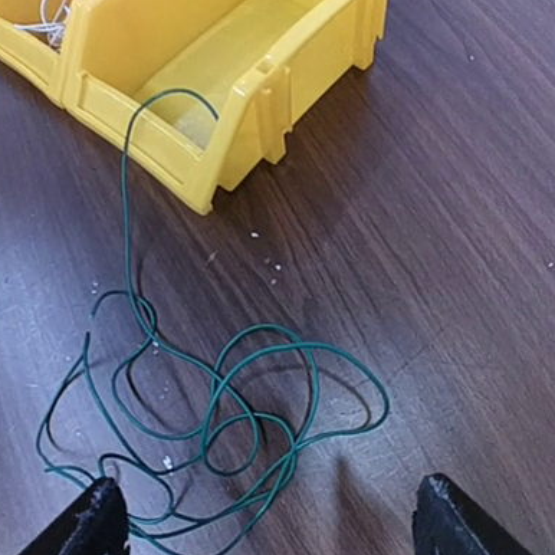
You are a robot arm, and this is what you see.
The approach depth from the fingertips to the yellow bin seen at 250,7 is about 299 millimeters.
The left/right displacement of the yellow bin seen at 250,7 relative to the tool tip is 11 millimeters left.
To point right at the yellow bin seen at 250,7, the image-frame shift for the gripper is up.
